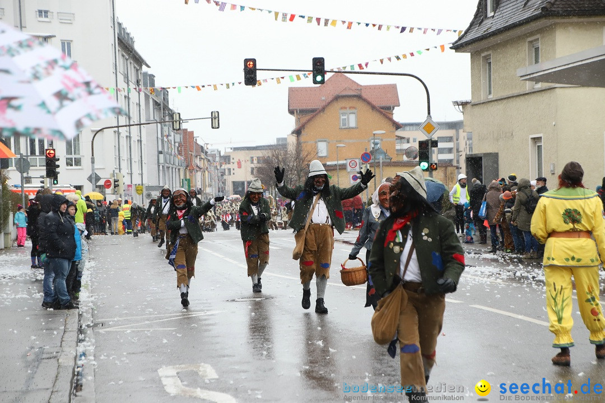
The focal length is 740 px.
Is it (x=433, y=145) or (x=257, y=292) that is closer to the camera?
(x=257, y=292)

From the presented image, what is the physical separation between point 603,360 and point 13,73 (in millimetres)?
5559

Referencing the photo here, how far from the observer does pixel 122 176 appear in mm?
45312

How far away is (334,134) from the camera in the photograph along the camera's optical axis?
248 feet

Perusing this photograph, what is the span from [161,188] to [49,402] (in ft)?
170

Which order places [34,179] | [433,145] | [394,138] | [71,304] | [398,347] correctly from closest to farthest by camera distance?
[398,347] → [71,304] → [433,145] → [34,179] → [394,138]

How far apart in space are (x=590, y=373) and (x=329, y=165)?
52.8 meters

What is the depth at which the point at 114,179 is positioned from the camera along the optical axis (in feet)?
137

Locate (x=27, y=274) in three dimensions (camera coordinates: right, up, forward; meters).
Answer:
(-5.92, -1.57, 16.02)

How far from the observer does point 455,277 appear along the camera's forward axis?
16.3 feet

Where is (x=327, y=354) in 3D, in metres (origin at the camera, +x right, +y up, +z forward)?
(0.25, -1.50, 7.30)

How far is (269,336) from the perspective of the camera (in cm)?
833

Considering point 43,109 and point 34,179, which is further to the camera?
point 34,179

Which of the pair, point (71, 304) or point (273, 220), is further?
point (273, 220)

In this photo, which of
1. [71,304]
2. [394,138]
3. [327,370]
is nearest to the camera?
[327,370]

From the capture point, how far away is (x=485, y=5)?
29.0 metres

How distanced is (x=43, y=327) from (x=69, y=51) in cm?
4553

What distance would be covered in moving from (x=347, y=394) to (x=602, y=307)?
523 centimetres

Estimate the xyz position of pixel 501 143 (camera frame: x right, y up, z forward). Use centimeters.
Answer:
(750, 221, 2811)

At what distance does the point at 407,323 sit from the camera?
5020mm

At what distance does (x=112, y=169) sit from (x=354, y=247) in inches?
1834

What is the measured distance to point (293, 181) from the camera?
70.2m

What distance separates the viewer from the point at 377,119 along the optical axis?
76000 millimetres
